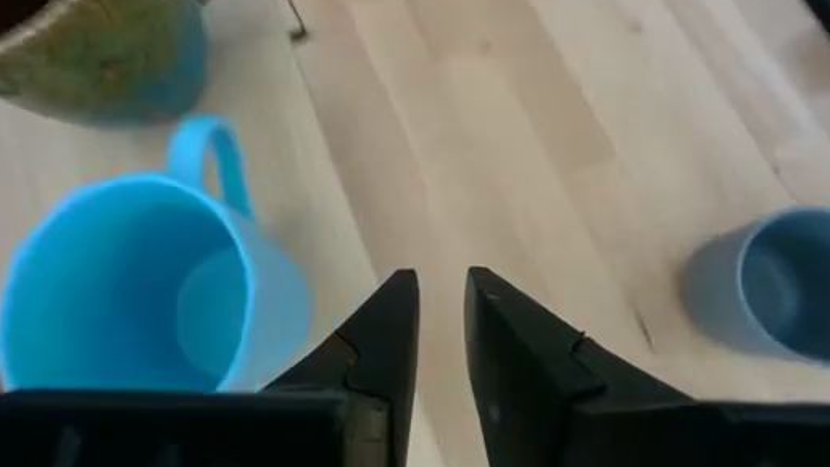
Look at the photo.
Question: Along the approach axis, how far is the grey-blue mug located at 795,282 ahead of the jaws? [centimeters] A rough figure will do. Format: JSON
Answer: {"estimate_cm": 21}

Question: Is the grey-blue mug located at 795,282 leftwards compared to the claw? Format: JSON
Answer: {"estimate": false}

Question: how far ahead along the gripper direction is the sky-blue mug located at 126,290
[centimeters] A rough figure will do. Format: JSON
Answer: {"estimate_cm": 10}

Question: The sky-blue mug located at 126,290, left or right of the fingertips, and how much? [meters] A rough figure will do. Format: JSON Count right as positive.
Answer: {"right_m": -0.12}

